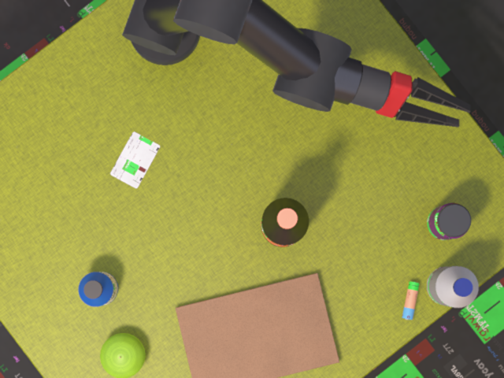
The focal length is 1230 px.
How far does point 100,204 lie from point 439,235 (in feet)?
1.94

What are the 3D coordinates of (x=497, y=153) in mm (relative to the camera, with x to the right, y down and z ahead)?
(431, -62, 2155)

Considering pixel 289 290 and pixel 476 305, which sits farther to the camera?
pixel 476 305

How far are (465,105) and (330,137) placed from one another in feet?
0.93

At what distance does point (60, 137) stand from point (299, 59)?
0.52 m

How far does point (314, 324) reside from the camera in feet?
6.94

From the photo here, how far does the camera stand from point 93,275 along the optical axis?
2.05 metres

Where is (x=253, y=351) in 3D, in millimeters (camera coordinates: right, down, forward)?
(3, 280, 2112)

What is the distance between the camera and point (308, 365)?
211.1 cm

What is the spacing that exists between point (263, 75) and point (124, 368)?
56.3cm

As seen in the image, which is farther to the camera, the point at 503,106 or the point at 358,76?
the point at 503,106

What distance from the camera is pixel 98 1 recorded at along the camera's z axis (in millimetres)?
2855

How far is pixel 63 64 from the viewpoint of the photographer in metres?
2.17

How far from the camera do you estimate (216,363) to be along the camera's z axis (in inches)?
83.11

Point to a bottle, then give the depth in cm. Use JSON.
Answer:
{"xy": [453, 286], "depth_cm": 197.2}

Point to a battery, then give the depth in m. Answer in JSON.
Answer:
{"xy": [410, 300], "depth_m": 2.120}

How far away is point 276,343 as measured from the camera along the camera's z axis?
211.3cm

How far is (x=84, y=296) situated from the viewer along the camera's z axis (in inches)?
80.41
